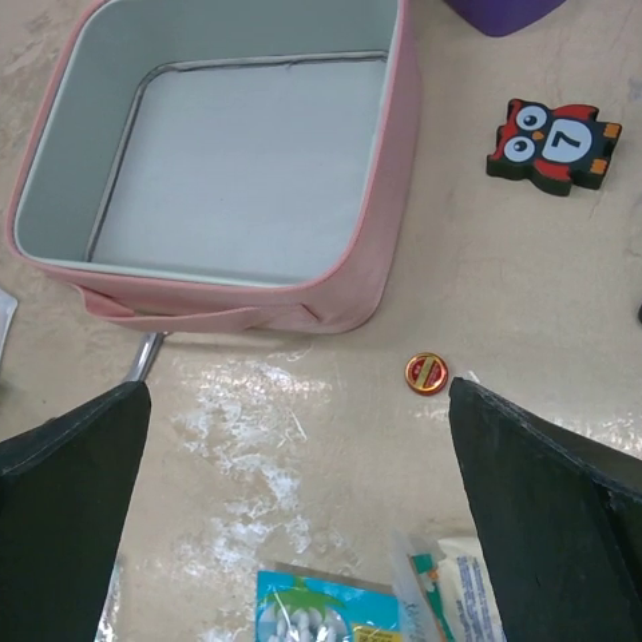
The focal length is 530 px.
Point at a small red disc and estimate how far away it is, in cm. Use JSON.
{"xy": [427, 375], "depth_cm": 32.0}
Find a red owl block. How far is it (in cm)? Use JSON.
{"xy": [553, 145], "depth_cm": 32.2}
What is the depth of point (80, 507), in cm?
10.5
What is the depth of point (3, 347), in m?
0.435
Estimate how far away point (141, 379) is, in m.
0.387
